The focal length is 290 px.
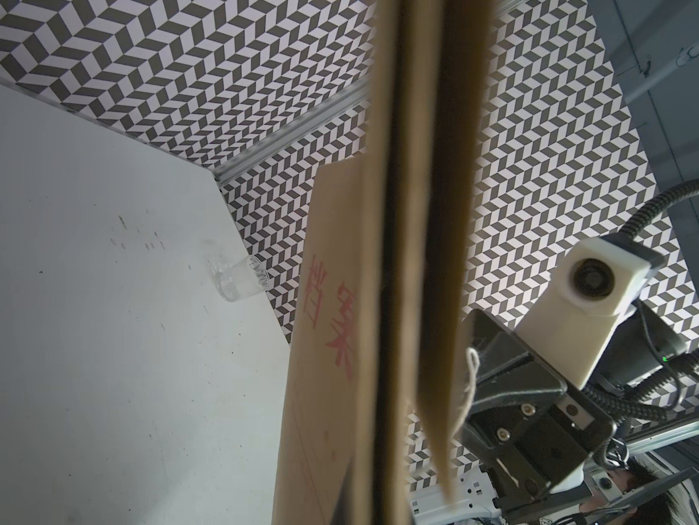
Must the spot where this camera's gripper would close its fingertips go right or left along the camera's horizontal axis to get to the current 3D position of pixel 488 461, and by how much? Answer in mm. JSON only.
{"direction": "right", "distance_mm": 85}

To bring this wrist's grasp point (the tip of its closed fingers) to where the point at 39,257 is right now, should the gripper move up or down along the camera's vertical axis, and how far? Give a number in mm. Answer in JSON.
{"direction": "up", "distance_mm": 60}

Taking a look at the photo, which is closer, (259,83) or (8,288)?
(8,288)

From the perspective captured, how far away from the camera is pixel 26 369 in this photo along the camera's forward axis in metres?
0.280

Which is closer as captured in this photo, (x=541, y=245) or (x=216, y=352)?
(x=216, y=352)

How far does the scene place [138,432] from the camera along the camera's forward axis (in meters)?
0.340

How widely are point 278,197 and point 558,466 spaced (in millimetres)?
737

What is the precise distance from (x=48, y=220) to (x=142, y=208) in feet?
0.479

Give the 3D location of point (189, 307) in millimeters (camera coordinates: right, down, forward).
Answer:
(-270, 74, 501)

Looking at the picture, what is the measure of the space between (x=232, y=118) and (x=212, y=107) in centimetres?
5.3

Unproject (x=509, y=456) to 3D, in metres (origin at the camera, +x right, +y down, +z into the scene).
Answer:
(0.100, 0.114, 0.174)

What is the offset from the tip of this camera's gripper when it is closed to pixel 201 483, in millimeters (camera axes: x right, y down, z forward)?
(-202, 221, 289)

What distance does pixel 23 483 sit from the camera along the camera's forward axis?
0.802 ft

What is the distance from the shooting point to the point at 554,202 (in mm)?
671

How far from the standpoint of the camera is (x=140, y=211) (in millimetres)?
496

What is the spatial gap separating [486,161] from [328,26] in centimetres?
42.0

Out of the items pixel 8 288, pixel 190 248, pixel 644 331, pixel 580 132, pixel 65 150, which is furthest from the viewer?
pixel 580 132

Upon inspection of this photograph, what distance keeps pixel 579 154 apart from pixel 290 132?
665mm

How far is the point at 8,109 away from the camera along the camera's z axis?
38.2cm

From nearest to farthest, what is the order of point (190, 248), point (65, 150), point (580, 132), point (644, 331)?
1. point (644, 331)
2. point (65, 150)
3. point (190, 248)
4. point (580, 132)

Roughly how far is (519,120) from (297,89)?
49.4cm

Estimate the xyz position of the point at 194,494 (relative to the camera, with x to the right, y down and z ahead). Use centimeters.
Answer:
(-20.1, 28.1, 36.4)

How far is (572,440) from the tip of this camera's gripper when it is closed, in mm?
154

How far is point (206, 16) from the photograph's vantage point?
429mm

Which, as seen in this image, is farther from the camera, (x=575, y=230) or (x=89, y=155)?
(x=575, y=230)

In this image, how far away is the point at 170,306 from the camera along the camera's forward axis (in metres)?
0.464

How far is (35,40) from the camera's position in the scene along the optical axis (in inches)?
14.48
